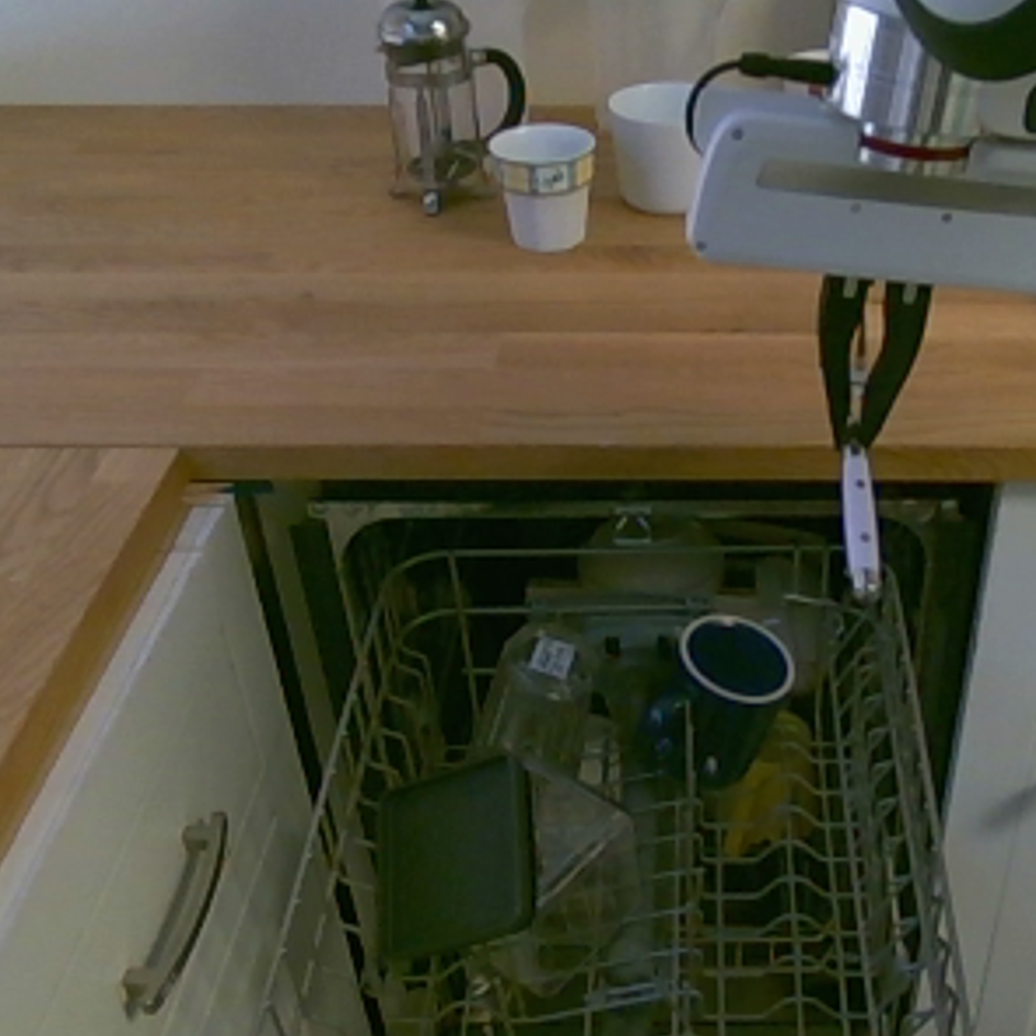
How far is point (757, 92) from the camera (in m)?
0.65
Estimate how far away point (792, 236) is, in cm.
67.4
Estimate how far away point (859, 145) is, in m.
0.65
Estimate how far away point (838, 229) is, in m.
0.67
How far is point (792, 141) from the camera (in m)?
0.65
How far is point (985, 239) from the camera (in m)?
0.68
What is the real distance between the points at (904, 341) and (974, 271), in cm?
5.0
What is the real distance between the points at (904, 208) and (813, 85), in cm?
7.2
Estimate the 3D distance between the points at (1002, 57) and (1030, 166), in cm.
15.9
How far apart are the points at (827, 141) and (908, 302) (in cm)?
9.4
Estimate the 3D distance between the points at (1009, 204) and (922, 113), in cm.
7.7
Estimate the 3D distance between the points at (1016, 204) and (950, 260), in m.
0.04
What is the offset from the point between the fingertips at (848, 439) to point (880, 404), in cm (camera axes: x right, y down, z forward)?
1.4, -1.6, -2.3
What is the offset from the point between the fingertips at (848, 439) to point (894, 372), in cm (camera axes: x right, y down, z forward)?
2.0, -3.1, -3.3
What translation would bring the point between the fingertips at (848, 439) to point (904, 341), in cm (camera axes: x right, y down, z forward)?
2.4, -4.6, -4.2
